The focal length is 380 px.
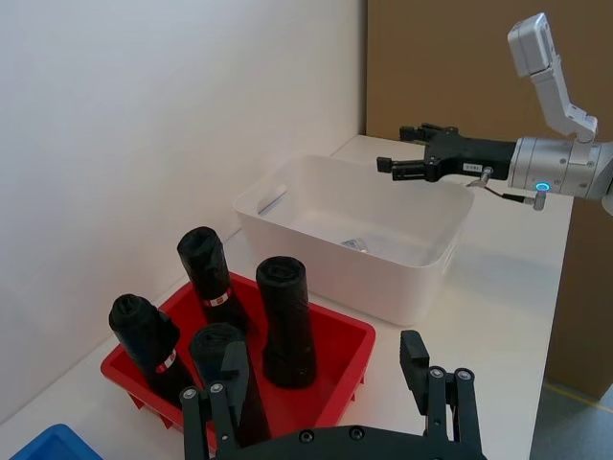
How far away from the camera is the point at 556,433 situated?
38.71 inches

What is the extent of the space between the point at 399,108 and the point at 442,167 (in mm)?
531

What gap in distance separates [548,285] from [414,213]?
0.213 metres

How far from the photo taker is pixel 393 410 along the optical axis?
40.4cm

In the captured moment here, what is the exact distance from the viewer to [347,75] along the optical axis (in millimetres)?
891

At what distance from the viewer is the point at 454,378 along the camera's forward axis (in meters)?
0.155

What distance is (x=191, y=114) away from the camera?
53.0cm

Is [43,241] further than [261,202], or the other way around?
[261,202]

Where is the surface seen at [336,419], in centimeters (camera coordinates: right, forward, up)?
(2.5, 32.4, -16.8)

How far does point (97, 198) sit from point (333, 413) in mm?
355

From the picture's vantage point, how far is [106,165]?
17.48 inches

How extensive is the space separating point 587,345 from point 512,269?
60.3 cm

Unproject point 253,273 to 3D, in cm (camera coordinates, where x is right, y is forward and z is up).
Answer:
(-8.7, 59.8, -7.7)

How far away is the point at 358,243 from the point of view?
2.029ft

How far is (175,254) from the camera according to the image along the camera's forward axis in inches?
22.62

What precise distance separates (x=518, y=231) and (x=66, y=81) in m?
0.670

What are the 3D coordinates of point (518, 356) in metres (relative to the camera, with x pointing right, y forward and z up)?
(0.250, 0.445, -0.156)

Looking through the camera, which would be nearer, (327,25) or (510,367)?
(510,367)

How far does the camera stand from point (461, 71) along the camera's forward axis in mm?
805

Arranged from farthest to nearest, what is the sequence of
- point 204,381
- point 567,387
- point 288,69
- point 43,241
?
1. point 567,387
2. point 288,69
3. point 43,241
4. point 204,381

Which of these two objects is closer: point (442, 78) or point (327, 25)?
point (327, 25)

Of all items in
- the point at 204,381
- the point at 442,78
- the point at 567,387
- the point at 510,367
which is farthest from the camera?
the point at 567,387

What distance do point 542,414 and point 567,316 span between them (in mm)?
300
